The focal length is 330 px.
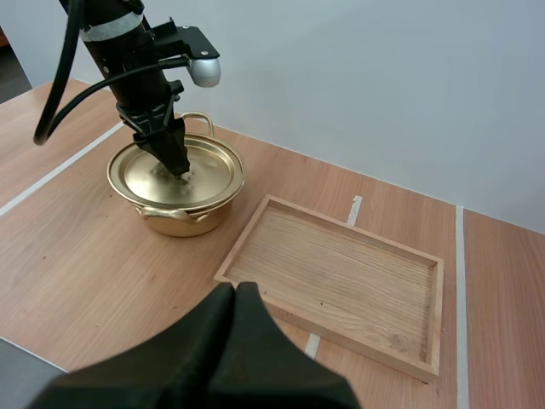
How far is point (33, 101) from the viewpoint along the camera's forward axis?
24.42 inches

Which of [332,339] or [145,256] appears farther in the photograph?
[145,256]

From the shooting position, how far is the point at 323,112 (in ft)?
1.742

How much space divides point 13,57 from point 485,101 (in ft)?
8.789

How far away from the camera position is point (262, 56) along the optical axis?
50.5cm

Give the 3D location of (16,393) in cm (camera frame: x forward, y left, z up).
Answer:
(30.6, 24.0, -17.3)

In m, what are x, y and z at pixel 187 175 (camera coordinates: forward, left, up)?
(0.423, 0.111, 0.042)

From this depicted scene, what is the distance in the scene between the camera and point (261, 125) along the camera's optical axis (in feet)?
1.945

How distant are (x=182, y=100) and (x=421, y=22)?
0.416 m

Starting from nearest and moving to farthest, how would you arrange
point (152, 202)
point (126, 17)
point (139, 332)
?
point (126, 17) < point (139, 332) < point (152, 202)

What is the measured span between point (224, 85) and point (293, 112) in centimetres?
12.8

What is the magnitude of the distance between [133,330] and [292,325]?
0.575ft

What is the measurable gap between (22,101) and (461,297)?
809 millimetres

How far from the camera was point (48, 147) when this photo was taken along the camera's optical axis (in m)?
0.538

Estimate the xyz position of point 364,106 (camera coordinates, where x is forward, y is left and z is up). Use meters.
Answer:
(0.497, -0.136, 0.153)

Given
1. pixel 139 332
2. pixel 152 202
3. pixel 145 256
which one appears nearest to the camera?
pixel 139 332

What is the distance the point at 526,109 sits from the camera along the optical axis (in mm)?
421

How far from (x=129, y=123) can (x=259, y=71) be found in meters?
0.253

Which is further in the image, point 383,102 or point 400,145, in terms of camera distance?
point 400,145

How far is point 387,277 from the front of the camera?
0.428 metres

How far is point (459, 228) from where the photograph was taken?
0.514 metres

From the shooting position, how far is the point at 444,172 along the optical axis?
521 mm

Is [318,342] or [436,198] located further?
[436,198]
